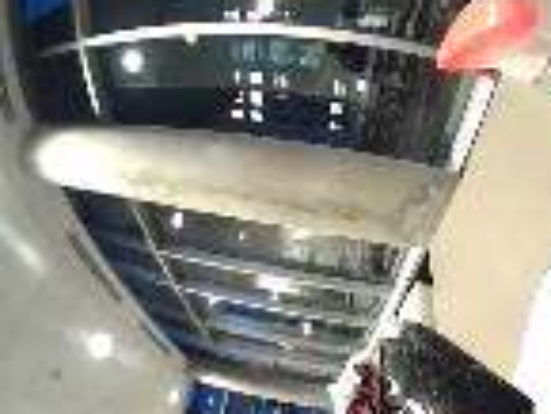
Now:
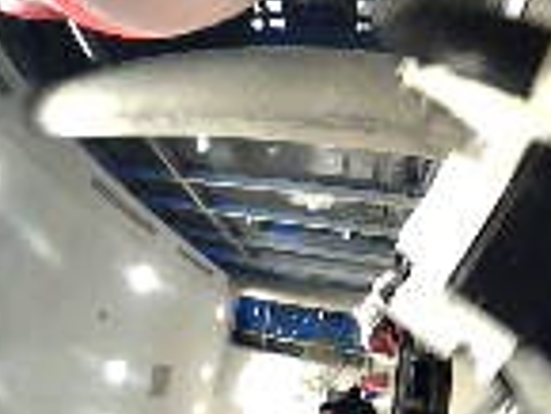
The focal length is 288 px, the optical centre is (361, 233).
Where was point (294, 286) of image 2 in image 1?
[252, 376]
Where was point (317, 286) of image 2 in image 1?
[275, 377]
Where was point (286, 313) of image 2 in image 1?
[243, 404]
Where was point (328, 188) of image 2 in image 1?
[296, 273]
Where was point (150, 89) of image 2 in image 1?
[153, 156]
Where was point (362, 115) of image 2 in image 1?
[344, 204]
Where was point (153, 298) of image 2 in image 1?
[109, 367]
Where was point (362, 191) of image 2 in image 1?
[328, 278]
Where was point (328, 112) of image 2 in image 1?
[314, 199]
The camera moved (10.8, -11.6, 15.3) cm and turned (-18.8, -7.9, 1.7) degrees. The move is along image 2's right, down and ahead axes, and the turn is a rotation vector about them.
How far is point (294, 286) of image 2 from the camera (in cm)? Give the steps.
Same point in image 1: (252, 376)
Lens distortion: too large to triangulate
Estimated depth ≈ 669.6 cm
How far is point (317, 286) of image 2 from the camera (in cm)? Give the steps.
Same point in image 1: (275, 377)
Lens distortion: too large to triangulate
Estimated depth ≈ 672.6 cm
